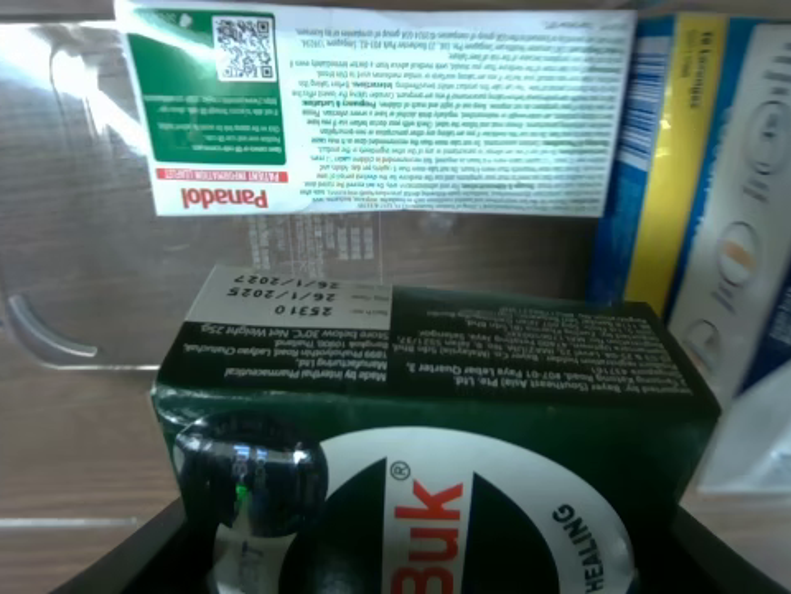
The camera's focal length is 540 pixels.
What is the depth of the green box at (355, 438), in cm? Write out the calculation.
True size ≈ 6.4 cm
Edge pixels: (160, 421), (693, 469)
Size in pixels = √((693 − 160)² + (469 − 421)²) = 535 px
Distance from the camera = focal length × true size ÷ size in pixels = 540 × 6.4 ÷ 535 = 6.5 cm
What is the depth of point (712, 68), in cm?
12.9
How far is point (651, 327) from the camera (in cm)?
7.7
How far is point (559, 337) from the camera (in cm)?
7.4
